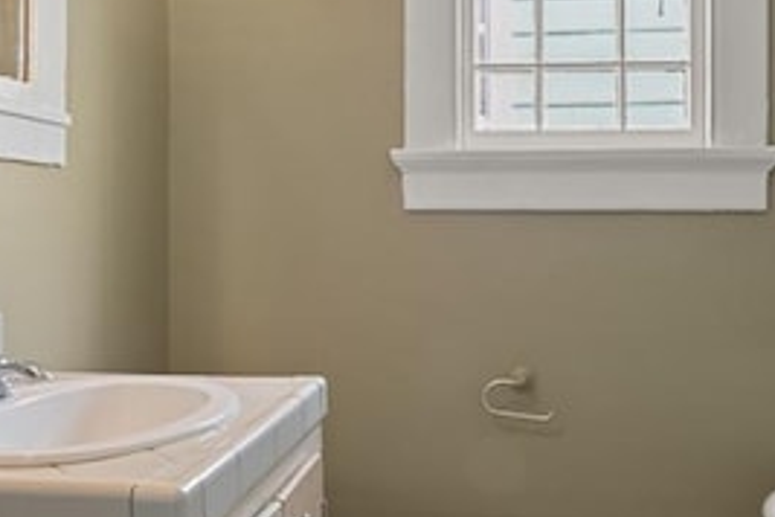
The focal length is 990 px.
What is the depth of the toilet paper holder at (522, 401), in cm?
248.6
